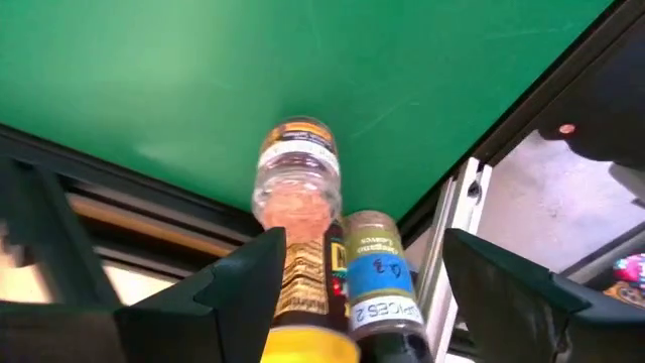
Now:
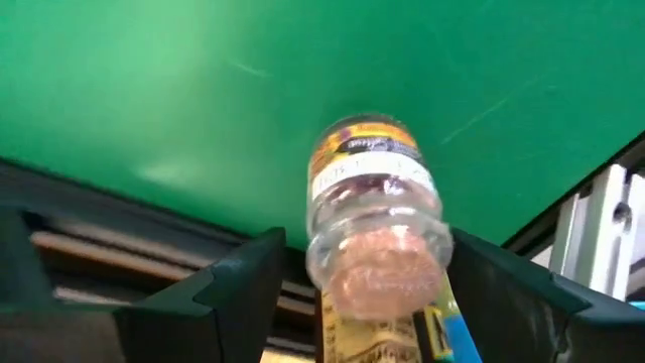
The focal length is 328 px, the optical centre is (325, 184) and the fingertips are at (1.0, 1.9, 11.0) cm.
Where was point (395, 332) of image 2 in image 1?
[308, 253]
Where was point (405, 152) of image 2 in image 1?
[317, 142]
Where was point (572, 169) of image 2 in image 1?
[444, 160]
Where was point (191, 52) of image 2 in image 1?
[183, 73]
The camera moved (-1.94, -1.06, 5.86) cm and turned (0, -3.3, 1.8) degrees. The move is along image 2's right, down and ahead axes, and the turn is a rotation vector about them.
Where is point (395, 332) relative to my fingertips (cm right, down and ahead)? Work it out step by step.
In image 1: (308, 253)
Lens distortion: small
With the camera's turn undone = (308, 253) rotated by (0, 3.3, -1.8) degrees = (329, 253)
Shift in y = 253 - 332 = -79 px
Pixels from centre = 253 - 184 = 69 px
Depth = (focal length × move down - pixels from centre × move ahead) / shift = (328 × (-1.06) - 69 × 5.86) / (-79) = (-347.68 - 404.34) / (-79) = -752.02 / (-79) = 9.5 cm
Right of the camera = (x - centre x) × depth / focal length = (395 - 325) × 9.5 / 328 = 2.0 cm
Down from the camera = (y - centre y) × depth / focal length = (332 - 184) × 9.5 / 328 = 4.3 cm
From the fingertips = (right, down, depth) - fingertips = (2.0, 4.3, 9.5) - (1.0, 1.9, 11.0) = (1.0, 2.4, -1.5) cm
Between the fingers? maybe
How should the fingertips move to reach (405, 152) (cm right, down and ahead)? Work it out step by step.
In image 1: (317, 142)
Lens distortion: small
With the camera's turn undone = (317, 142) rotated by (0, 3.3, -1.8) degrees = (335, 142)
Shift in x = 335 - 405 = -70 px
Pixels from centre = 335 - 325 = 10 px
Depth = (focal length × move right - pixels from centre × move ahead) / shift = (328 × (-1.94) - 10 × 5.86) / (-70) = (-636.32 - 58.6) / (-70) = -694.92 / (-70) = 9.9 cm
Right of the camera = (x - centre x) × depth / focal length = (405 - 325) × 9.9 / 328 = 2.4 cm
Down from the camera = (y - centre y) × depth / focal length = (152 - 184) × 9.9 / 328 = -1.0 cm
From the fingertips = (right, down, depth) - fingertips = (2.4, -1.0, 9.9) - (1.0, 1.9, 11.0) = (1.4, -2.9, -1.1) cm
Between the fingers? no
